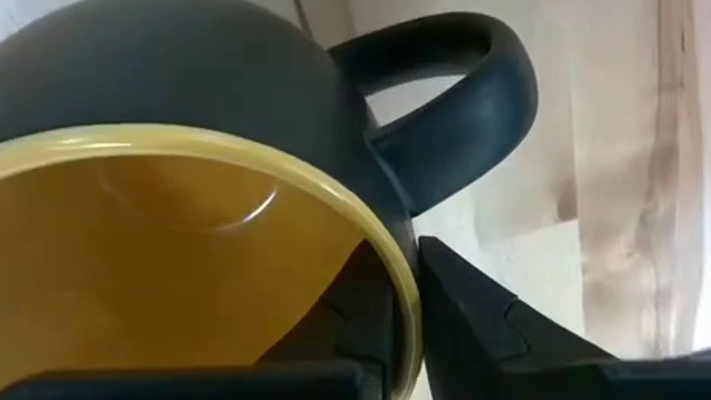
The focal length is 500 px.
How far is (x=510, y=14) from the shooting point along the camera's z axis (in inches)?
6.54

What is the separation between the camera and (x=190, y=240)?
15.8cm

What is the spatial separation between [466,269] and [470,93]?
32mm

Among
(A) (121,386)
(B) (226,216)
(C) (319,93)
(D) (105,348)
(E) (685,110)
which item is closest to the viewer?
(A) (121,386)

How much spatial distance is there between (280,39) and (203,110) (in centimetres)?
3.3

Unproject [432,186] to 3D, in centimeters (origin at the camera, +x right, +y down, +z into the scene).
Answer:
(1.5, -0.3, 9.6)

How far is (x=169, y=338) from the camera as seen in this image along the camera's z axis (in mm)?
143

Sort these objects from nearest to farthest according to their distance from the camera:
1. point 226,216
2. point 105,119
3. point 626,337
point 105,119 → point 226,216 → point 626,337

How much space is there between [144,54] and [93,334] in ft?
0.292

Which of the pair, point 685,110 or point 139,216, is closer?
point 139,216

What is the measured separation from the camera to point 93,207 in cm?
14.2

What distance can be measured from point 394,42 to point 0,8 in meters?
0.121

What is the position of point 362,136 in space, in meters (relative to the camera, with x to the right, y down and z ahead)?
(0.001, -0.012, 0.093)

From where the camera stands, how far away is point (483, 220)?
0.677 ft

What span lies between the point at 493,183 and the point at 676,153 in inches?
3.03

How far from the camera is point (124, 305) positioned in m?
0.143

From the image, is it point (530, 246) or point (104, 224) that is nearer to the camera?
point (104, 224)

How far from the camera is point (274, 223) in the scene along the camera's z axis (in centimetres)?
15.6

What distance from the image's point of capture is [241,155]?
70 mm

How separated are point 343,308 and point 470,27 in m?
0.077

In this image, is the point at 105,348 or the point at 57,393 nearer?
the point at 57,393

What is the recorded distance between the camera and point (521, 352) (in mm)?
62

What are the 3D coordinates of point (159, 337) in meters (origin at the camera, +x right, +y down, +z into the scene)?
(-0.054, 0.038, 0.143)
